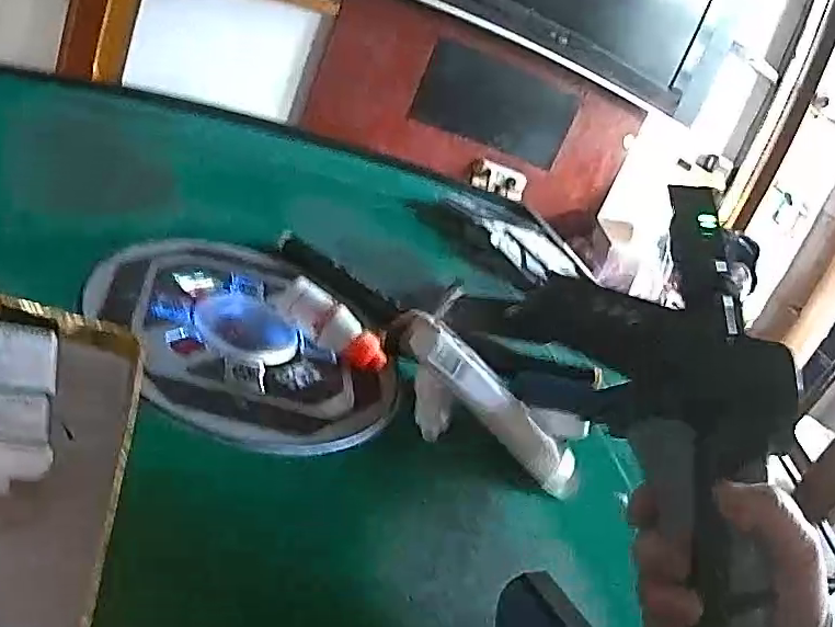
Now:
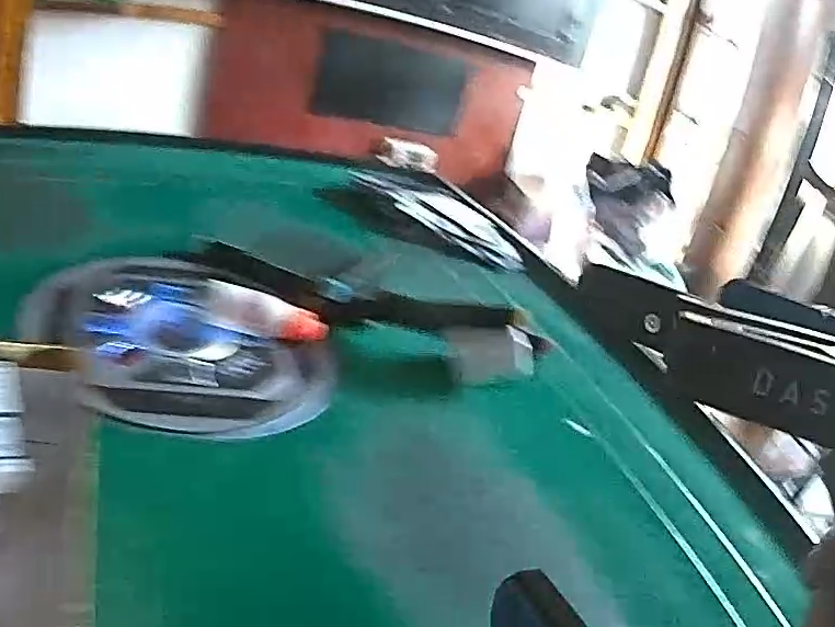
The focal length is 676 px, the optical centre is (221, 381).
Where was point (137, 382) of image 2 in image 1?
[192, 376]
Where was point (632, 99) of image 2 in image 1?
[731, 164]
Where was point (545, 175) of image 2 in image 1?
[634, 226]
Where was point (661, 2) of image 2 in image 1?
[775, 73]
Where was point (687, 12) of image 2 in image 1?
[800, 87]
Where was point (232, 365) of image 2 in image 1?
[291, 374]
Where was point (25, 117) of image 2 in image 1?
[124, 77]
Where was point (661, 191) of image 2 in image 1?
[746, 264]
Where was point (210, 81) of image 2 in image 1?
[316, 72]
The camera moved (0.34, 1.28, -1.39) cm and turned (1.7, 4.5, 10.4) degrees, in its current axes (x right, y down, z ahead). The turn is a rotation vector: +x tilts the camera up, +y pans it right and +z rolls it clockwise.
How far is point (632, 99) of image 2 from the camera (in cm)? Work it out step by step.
Match in image 1: (731, 164)
Lens distortion: too large to triangulate
Depth ≈ 197.5 cm
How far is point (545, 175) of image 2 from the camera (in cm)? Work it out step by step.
Match in image 1: (634, 226)
Lens distortion: too large to triangulate
Depth ≈ 188.3 cm
